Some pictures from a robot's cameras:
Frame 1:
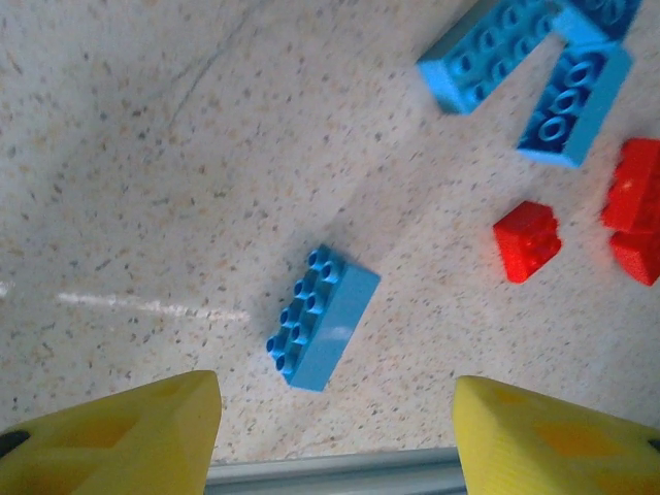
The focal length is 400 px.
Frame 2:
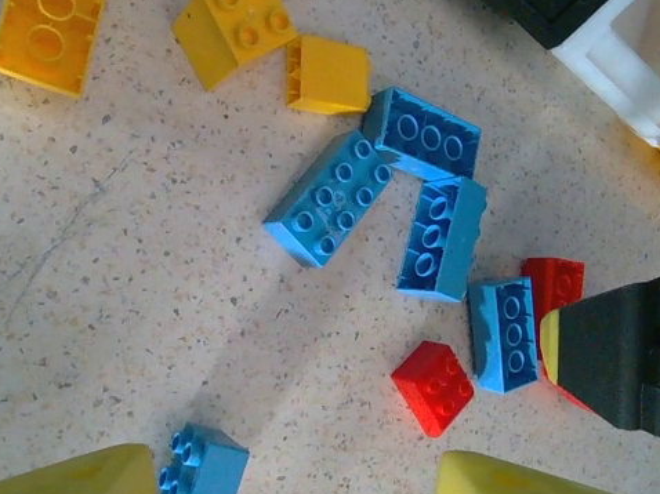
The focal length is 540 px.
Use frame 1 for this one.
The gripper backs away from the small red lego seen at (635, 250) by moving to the left.
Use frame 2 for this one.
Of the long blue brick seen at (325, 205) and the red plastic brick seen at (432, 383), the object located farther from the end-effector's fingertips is the red plastic brick.
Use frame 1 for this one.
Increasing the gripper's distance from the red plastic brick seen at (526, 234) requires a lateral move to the left.
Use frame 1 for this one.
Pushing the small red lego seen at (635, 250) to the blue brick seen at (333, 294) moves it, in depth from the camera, closer
